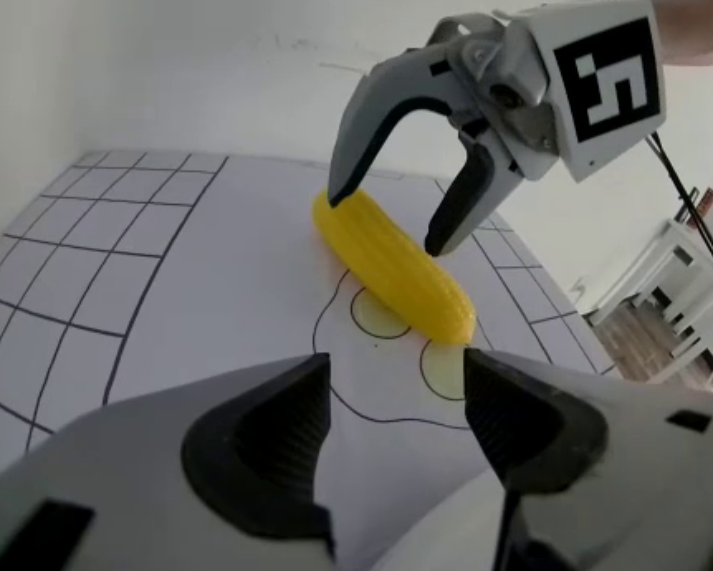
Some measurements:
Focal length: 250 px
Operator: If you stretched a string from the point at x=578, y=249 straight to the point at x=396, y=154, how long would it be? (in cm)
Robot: 67.4cm or so.
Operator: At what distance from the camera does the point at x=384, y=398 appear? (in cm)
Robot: The depth is 14.5cm.
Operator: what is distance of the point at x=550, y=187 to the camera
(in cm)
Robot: It's about 38.2cm away.
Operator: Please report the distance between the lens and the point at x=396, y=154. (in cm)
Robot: It's 31.4cm away.
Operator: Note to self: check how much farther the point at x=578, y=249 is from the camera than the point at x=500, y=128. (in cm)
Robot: Around 46.9cm, I think.
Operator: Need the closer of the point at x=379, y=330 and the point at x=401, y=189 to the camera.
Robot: That would be the point at x=379, y=330.
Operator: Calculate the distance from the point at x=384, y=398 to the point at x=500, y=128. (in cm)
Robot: 17.1cm or so.
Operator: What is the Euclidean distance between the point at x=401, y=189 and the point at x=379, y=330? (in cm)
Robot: Roughly 20.7cm in a straight line.
